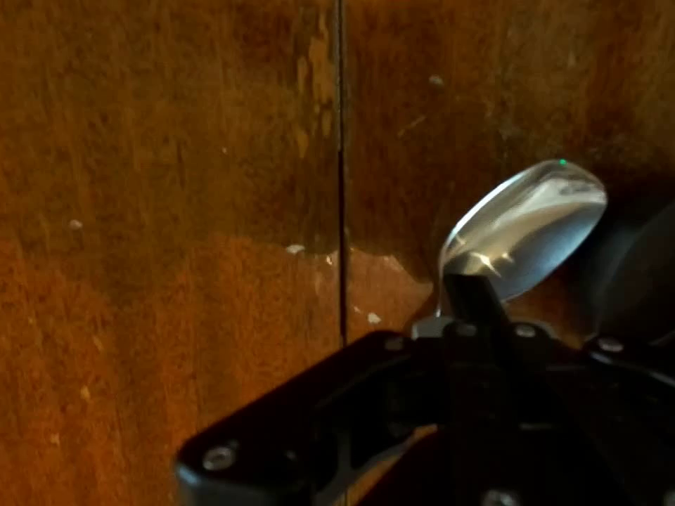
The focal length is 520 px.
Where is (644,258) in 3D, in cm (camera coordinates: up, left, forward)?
(-0.2, -11.4, 18.5)

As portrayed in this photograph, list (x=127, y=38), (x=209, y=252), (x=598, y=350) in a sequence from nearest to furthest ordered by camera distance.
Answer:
1. (x=598, y=350)
2. (x=127, y=38)
3. (x=209, y=252)

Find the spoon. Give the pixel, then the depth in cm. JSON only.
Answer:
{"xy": [526, 229], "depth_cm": 16.4}

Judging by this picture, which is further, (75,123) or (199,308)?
(199,308)

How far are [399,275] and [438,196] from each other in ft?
0.107

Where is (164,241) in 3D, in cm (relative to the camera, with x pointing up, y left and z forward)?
(0.4, 5.8, 18.0)

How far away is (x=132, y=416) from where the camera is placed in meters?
0.206

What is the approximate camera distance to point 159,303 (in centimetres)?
18.8

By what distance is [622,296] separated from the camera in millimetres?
191

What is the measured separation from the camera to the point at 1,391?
0.650ft

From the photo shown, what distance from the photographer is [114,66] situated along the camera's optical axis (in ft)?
0.520

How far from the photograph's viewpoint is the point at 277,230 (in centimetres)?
18.0

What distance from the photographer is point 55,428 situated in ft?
0.675

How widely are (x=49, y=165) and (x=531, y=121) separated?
15.6 cm

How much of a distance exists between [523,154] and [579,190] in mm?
24

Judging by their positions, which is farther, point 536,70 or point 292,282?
point 292,282

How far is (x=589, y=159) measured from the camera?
0.175m

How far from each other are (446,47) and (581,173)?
5.8 centimetres
